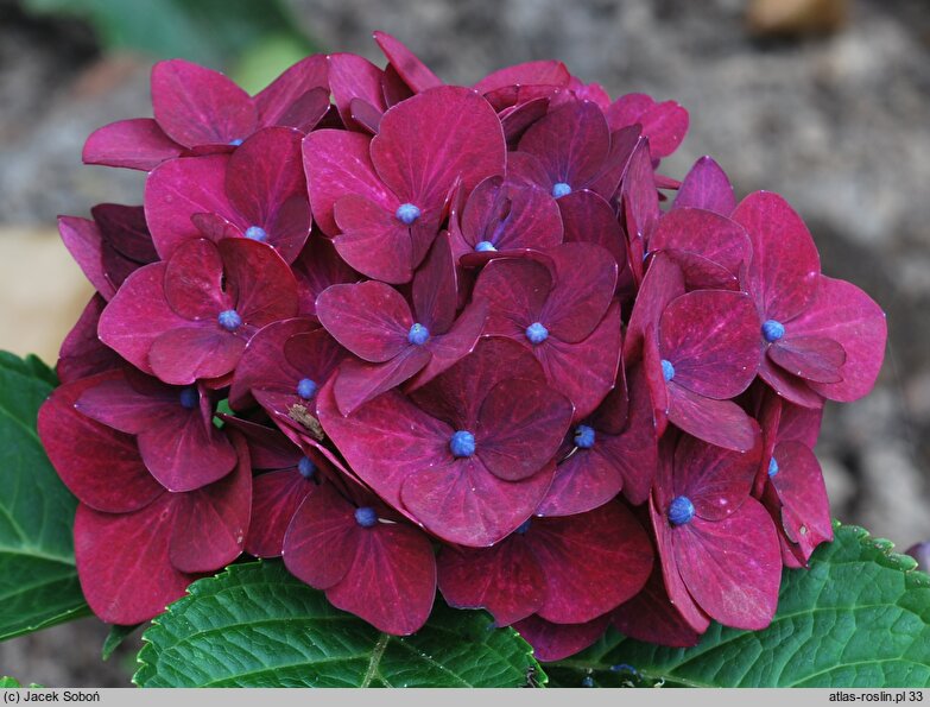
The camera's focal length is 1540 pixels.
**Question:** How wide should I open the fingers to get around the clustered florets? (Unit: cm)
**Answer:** Approximately 14.5 cm.

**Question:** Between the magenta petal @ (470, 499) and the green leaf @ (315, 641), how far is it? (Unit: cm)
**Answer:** It comes to 4.8 cm.

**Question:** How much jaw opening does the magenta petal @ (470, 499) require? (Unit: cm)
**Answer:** 2.4 cm or so.

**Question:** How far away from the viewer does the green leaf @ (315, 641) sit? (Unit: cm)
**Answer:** The camera is 29.5 cm from the green leaf @ (315, 641).

